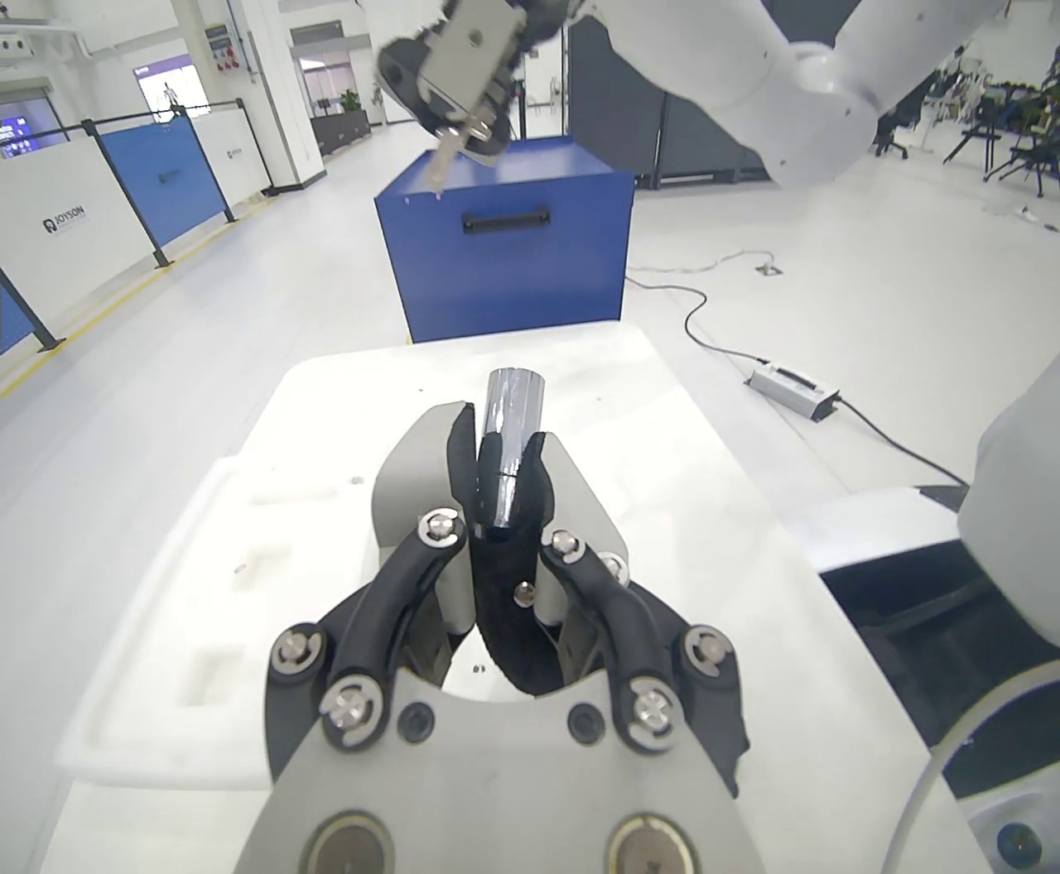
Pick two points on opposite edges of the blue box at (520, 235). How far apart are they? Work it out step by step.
Actual size ≈ 40.3 cm
Endpoints: (387, 251), (630, 223)
Apparent size = √((630 - 387)² + (251 - 223)²) = 245 px
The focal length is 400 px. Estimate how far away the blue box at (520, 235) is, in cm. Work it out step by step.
Depth = focal length × actual size / apparent size = 400 × 40.3 / 245 = 65.8 cm
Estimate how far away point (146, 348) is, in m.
2.169
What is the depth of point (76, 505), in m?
1.300
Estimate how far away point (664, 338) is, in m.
1.781
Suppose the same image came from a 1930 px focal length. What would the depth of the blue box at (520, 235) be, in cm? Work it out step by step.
Depth = focal length × actual size / apparent size = 1930 × 40.3 / 245 = 317.5 cm
